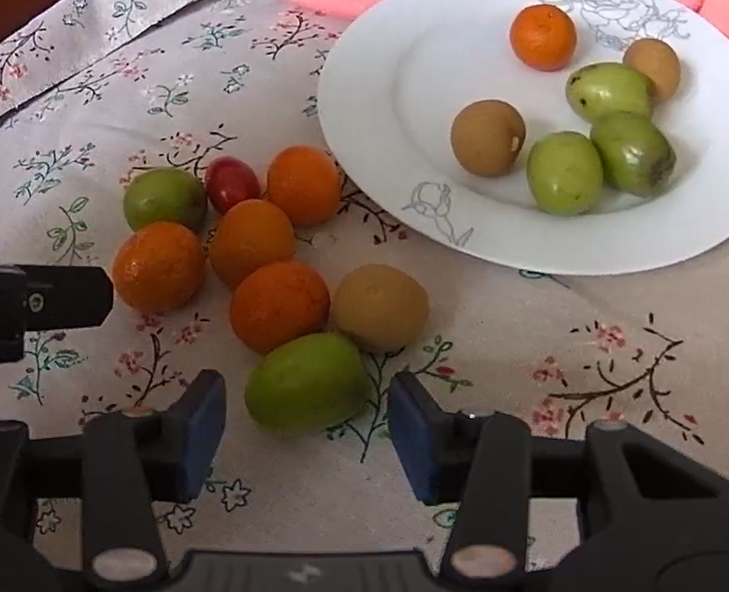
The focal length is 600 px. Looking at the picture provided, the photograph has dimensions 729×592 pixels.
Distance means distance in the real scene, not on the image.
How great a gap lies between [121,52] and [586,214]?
0.30 metres

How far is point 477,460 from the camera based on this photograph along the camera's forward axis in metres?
0.08

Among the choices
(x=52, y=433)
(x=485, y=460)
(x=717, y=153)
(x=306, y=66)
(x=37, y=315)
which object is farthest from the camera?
(x=306, y=66)

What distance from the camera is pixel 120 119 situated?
29.1cm

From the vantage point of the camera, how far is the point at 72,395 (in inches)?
7.86

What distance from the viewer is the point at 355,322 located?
18.4 cm

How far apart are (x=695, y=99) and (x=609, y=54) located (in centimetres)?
4.9

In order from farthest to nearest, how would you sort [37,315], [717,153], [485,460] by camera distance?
[717,153] > [37,315] > [485,460]

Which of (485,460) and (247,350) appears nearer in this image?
(485,460)

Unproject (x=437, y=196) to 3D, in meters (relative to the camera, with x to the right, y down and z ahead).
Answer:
(0.027, -0.036, 0.217)

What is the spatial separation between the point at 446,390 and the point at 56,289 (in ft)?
0.39

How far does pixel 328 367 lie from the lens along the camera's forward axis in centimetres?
17.0

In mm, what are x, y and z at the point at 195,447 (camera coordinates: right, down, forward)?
(-28, 26, 97)

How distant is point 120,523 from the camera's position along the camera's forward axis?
0.209ft

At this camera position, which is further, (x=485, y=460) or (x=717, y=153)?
(x=717, y=153)

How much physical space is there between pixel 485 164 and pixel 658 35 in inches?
5.48

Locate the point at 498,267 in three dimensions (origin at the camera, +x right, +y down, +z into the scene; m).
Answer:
(0.046, -0.009, 0.206)

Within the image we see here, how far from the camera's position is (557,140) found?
20.3 centimetres

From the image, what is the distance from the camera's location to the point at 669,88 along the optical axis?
225 millimetres

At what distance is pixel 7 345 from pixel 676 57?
0.873 ft

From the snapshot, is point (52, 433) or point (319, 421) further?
point (52, 433)

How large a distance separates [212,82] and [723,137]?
25.0cm

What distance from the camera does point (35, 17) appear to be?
0.33m
